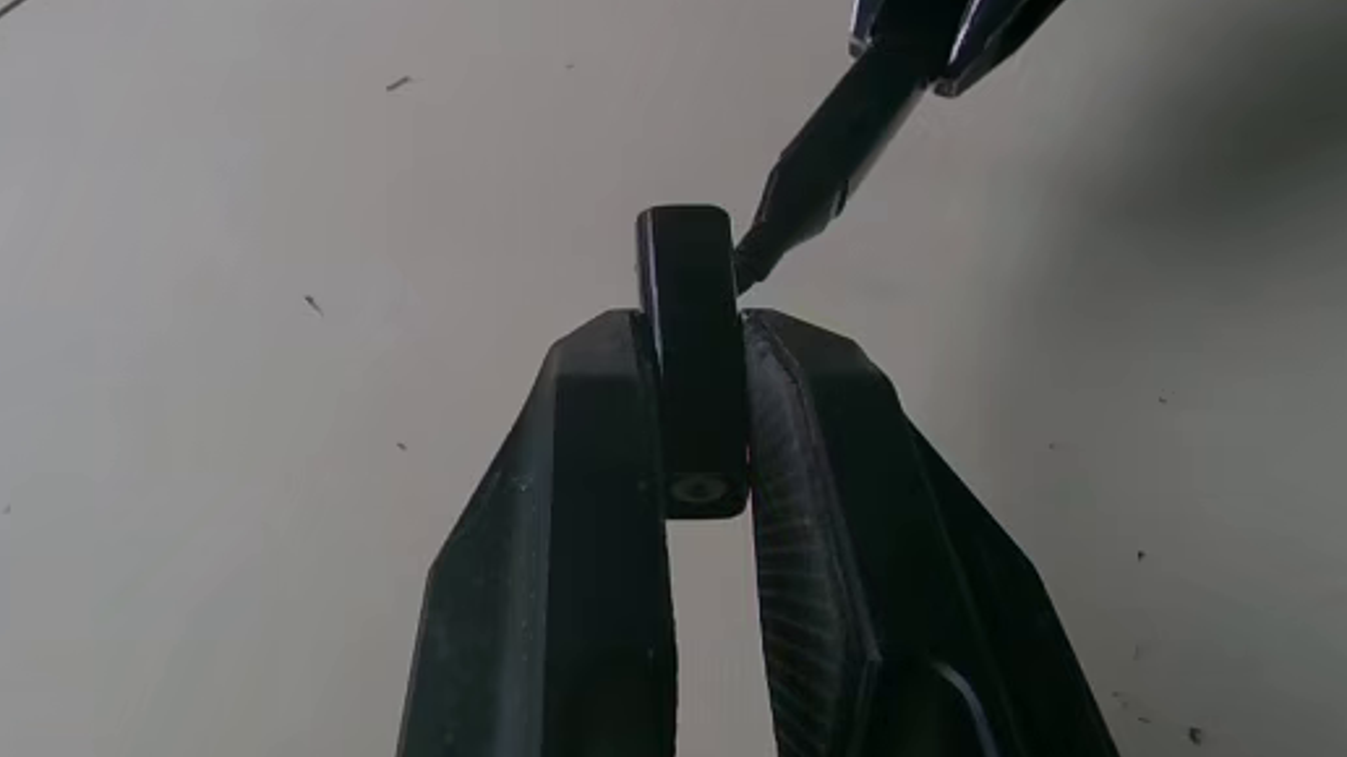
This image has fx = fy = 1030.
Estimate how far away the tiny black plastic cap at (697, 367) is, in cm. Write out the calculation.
Real size: about 3.1 cm
Opposite edges: (678, 207), (715, 518)
Apparent size = sqrt((715 - 678)^2 + (518 - 207)^2) = 313 px
Depth = focal length * real size / apparent size = 1030 * 3.1 / 313 = 10.2 cm
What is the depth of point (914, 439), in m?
0.07
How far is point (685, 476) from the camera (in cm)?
9.1
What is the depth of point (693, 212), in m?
0.10
